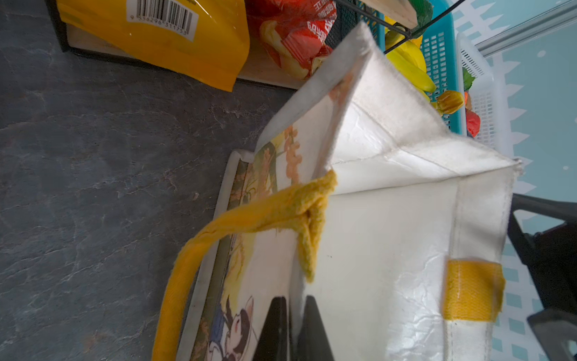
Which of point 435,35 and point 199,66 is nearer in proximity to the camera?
point 199,66

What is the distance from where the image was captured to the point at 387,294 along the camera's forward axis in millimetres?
202

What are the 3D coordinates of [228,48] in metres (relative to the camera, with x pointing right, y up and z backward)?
(-0.052, 0.106, -0.202)

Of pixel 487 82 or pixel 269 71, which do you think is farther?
pixel 487 82

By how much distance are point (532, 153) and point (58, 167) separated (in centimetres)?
88.8

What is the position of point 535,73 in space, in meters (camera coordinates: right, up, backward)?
(0.618, 0.251, -0.570)

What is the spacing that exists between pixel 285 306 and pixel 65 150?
237 millimetres

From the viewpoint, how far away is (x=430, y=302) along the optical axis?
183mm

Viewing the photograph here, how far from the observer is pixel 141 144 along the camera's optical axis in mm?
237

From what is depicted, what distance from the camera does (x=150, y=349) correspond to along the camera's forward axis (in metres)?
0.227

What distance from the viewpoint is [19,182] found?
18.8cm

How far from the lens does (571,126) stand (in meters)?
0.522

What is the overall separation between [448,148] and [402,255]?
0.099m

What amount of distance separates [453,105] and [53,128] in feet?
1.850

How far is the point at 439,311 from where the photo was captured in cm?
17.9

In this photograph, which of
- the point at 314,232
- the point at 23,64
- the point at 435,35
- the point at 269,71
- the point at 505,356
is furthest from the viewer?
the point at 505,356

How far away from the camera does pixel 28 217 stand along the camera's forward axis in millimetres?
190

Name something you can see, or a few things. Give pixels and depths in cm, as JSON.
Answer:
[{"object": "canvas tote", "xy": [407, 302], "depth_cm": 19.4}]
